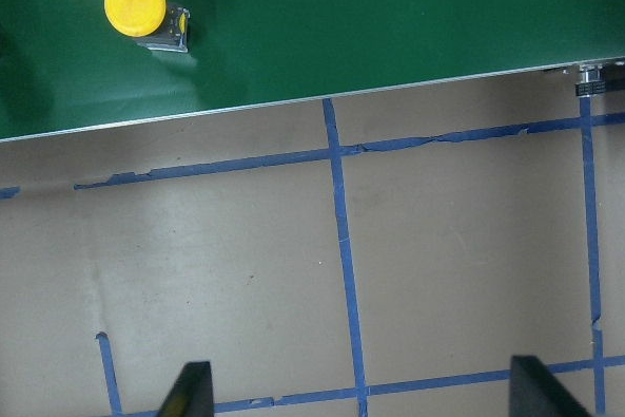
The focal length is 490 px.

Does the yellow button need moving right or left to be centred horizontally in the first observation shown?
right

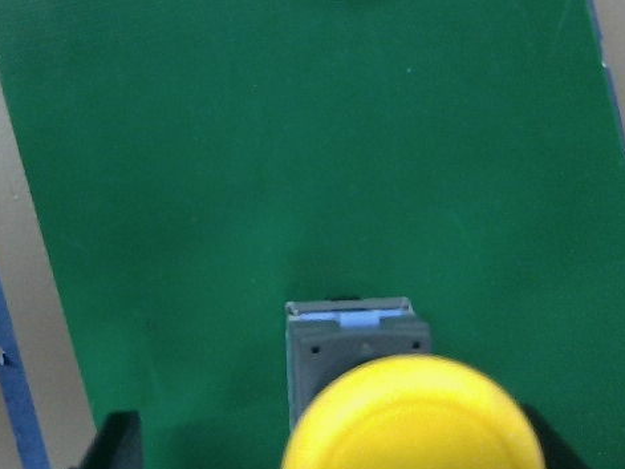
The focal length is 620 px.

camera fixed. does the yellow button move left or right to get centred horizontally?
left

